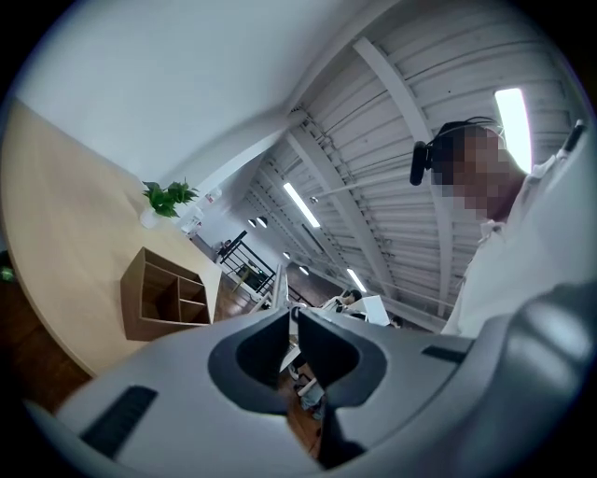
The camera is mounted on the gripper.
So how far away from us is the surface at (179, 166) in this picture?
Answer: 3.4 feet
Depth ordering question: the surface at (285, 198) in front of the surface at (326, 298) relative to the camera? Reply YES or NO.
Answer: YES
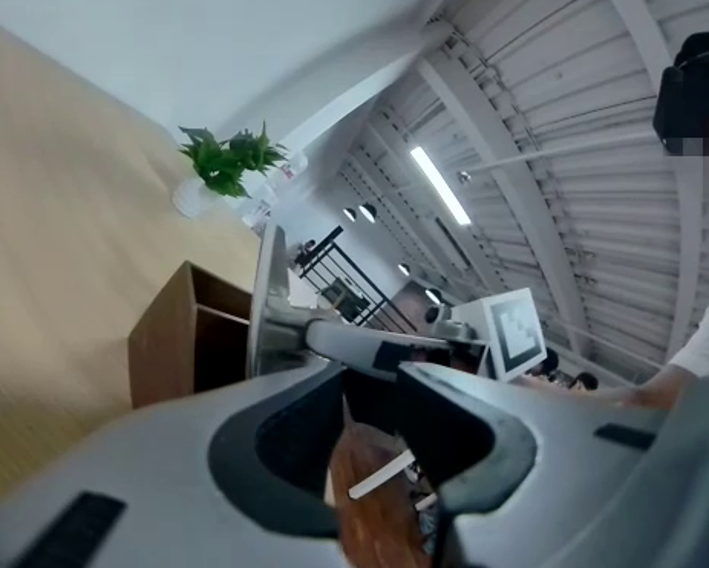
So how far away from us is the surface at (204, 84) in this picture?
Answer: 2.1 feet
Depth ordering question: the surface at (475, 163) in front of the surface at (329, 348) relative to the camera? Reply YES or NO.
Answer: NO
